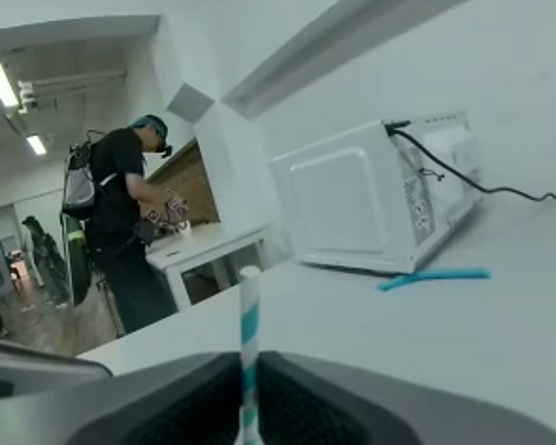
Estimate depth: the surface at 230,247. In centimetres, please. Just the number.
128.1
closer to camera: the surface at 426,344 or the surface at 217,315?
surface at 426,344
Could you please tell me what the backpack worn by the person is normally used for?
A backpack is normally used for carrying things on one's back.
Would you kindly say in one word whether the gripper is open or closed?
Closed
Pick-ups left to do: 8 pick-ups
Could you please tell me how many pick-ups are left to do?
There are 8 pick-ups left to do.
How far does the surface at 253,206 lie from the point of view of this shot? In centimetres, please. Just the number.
162.1
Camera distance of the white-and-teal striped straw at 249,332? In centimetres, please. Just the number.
9.9
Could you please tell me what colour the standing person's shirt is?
The person's shirt is black.
